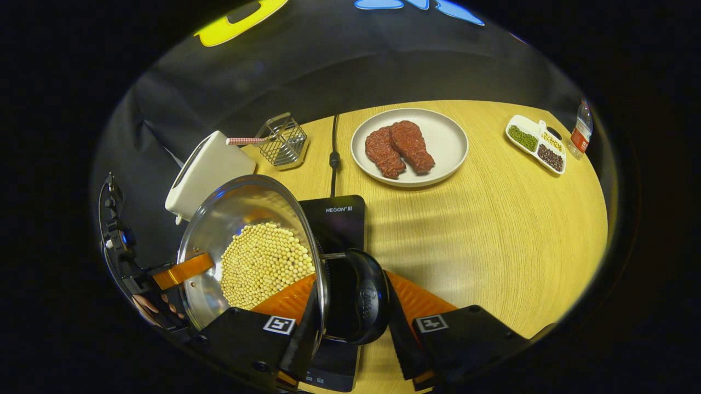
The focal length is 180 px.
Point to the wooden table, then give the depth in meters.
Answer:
(493, 230), 0.176 meters

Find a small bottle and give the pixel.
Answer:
(580, 137)

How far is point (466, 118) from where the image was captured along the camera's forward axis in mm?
291

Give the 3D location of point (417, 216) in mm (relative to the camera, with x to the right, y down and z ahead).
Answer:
(90, 24, 228)

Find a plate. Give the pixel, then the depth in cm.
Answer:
(443, 137), 27.3 cm

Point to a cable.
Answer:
[333,158]

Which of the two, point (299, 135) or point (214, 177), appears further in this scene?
point (299, 135)

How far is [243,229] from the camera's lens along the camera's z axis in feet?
0.706

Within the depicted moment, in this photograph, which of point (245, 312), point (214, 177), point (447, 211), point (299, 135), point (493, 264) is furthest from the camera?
point (299, 135)

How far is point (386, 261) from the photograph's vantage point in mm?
210

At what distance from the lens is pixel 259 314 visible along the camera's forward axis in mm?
65

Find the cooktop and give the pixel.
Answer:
[337, 221]

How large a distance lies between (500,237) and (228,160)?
0.523 m

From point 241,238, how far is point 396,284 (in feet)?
0.705

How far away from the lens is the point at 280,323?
61 mm

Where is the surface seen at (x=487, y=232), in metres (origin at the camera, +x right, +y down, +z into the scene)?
(0.179, 0.047, 0.178)

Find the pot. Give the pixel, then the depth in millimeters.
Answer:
(241, 213), 209 millimeters

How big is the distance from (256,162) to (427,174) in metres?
0.434

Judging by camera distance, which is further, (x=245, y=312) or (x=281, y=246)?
(x=281, y=246)

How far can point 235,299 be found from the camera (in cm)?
16.3

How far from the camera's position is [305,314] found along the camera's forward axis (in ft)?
0.249

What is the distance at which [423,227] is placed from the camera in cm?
21.7

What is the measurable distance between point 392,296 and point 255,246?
0.182 metres
